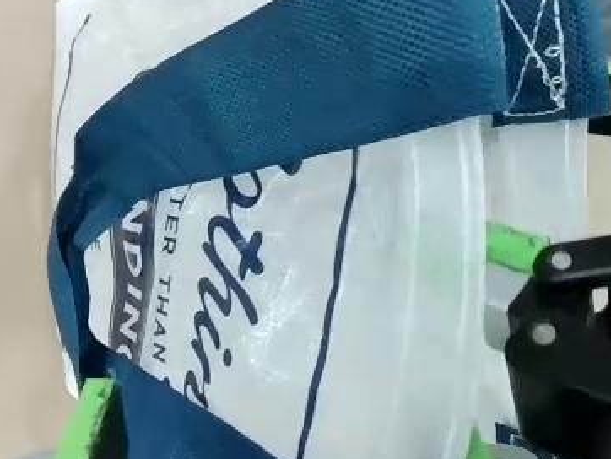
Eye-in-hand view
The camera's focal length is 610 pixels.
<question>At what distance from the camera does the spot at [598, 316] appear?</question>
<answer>4.6 inches</answer>
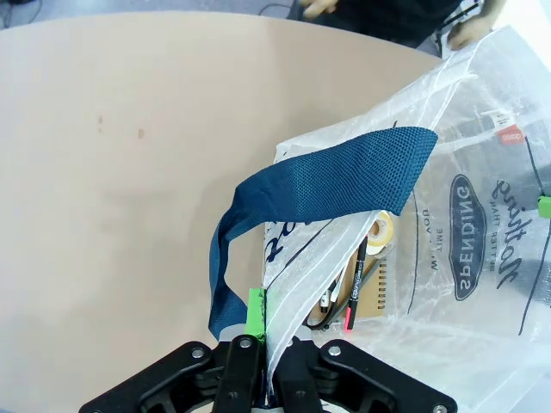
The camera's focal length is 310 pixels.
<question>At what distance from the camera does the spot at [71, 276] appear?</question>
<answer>13.0 inches</answer>
